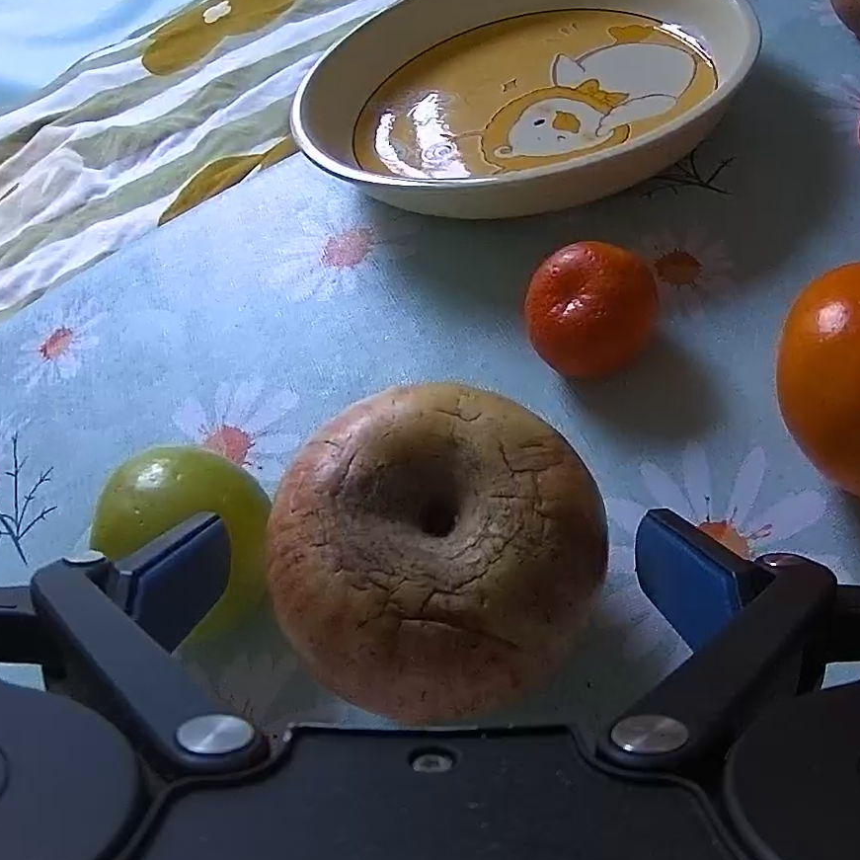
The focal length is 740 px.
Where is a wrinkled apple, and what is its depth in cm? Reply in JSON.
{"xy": [435, 551], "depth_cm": 12.9}
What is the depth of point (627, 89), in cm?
28.7
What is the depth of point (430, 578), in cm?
12.4
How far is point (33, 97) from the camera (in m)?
1.044
